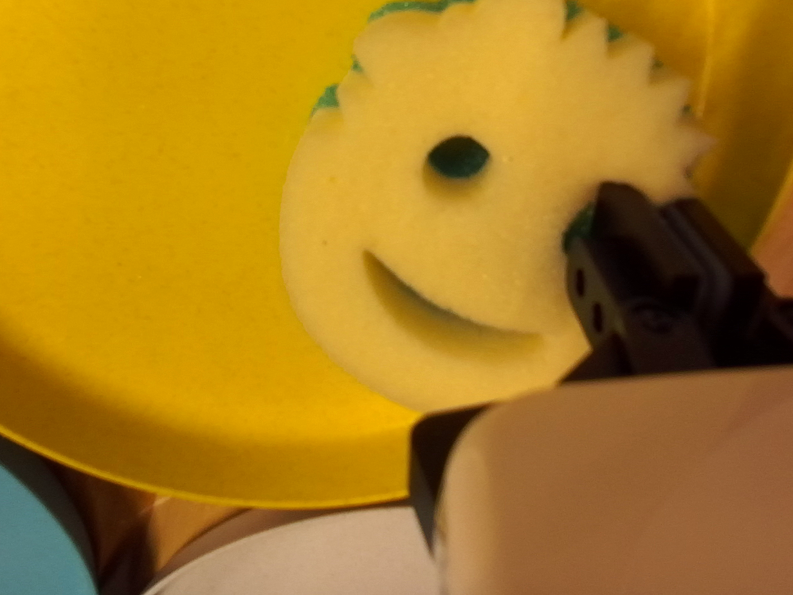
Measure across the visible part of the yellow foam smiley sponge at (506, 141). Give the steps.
True size ≈ 9.7 cm
Endpoints: (352, 374), (591, 13)
Size in the image = √((591 − 352)² + (374 − 13)²) = 433 px
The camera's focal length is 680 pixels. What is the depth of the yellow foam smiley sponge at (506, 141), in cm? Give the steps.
Distance from the camera = focal length × true size / size in the image = 680 × 9.7 / 433 = 15.2 cm
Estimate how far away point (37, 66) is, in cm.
17.1
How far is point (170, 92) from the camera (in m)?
0.176
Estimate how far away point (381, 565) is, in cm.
27.7
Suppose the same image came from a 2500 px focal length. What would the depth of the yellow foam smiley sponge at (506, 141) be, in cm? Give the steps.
Distance from the camera = focal length × true size / size in the image = 2500 × 9.7 / 433 = 56.0 cm
